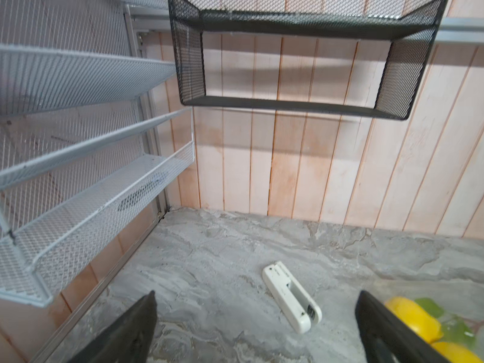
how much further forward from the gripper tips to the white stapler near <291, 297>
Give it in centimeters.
13.5
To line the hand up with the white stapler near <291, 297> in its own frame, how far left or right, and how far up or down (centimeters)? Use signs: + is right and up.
5.3, -18.4
